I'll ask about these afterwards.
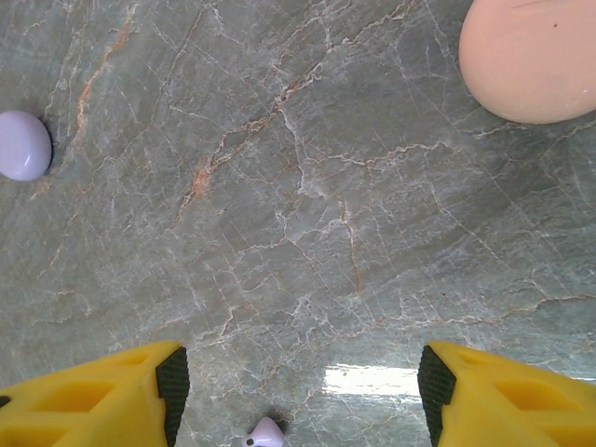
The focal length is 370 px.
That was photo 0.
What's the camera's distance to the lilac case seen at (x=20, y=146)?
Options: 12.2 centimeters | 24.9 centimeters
24.9 centimeters
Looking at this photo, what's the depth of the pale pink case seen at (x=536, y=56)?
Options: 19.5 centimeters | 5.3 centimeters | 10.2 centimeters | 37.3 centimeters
10.2 centimeters
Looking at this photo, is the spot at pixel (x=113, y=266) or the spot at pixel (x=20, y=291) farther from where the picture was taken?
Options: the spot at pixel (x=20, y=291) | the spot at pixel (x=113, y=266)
the spot at pixel (x=20, y=291)
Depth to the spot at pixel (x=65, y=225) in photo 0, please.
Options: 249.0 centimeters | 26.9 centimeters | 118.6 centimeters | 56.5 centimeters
26.9 centimeters
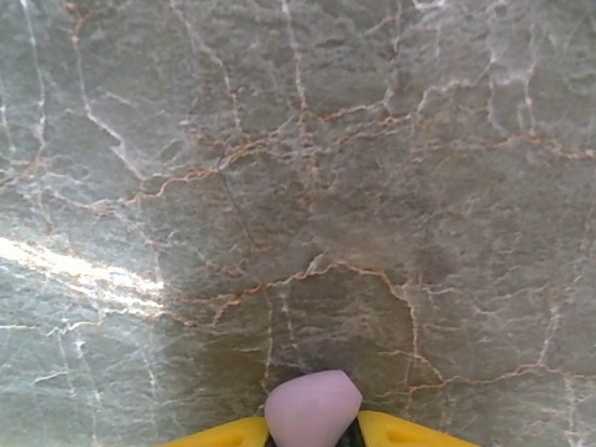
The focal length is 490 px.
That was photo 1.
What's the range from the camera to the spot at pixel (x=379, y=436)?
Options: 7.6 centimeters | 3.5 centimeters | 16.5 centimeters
7.6 centimeters
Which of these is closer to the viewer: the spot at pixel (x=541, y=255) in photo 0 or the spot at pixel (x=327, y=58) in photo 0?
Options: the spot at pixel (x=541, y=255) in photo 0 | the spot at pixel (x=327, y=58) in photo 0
the spot at pixel (x=541, y=255) in photo 0
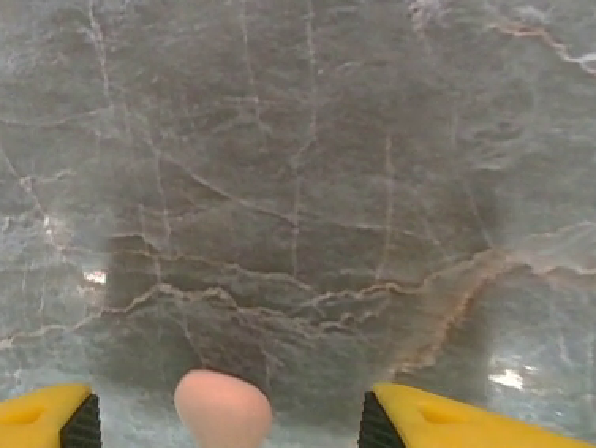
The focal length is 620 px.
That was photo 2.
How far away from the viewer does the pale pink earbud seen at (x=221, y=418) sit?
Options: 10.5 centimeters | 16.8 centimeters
10.5 centimeters
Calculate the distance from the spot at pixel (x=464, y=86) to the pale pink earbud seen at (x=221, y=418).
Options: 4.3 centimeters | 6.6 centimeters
6.6 centimeters
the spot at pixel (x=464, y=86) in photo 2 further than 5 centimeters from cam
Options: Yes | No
Yes
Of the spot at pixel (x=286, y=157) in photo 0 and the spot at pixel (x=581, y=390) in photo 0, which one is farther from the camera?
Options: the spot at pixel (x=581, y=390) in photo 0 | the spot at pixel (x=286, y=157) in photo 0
the spot at pixel (x=286, y=157) in photo 0
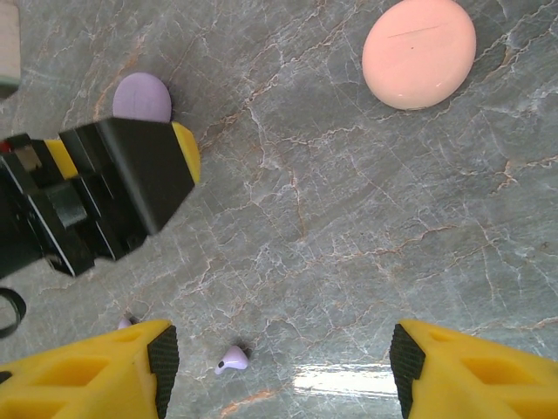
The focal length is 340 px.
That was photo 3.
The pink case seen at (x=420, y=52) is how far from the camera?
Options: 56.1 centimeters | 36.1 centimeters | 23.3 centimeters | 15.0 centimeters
15.0 centimeters
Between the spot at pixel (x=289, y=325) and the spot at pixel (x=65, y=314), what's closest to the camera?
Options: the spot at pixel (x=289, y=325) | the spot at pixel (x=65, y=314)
the spot at pixel (x=289, y=325)
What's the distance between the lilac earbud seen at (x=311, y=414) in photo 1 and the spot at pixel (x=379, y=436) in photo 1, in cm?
1.2 centimeters
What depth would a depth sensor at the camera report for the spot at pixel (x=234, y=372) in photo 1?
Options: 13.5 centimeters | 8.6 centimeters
8.6 centimeters
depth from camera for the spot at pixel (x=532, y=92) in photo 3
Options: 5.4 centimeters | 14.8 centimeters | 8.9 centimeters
14.8 centimeters
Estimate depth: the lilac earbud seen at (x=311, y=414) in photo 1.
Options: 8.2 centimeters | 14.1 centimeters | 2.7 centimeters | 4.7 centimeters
8.2 centimeters
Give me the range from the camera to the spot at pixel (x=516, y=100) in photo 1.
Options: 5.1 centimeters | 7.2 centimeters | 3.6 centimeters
7.2 centimeters
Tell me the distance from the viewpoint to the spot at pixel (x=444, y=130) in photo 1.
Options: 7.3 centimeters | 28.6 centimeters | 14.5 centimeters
7.3 centimeters
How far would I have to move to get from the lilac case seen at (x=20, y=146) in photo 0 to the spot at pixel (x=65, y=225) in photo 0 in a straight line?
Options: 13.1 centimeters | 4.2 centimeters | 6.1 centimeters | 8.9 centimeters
6.1 centimeters
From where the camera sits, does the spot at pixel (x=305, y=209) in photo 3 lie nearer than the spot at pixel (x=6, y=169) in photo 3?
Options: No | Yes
No
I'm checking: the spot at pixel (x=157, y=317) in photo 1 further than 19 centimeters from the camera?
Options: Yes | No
No
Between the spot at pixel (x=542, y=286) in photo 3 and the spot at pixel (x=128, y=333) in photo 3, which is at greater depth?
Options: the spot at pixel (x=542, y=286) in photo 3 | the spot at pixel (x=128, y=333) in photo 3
the spot at pixel (x=542, y=286) in photo 3
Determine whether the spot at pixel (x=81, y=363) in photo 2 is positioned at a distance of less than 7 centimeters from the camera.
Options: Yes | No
No
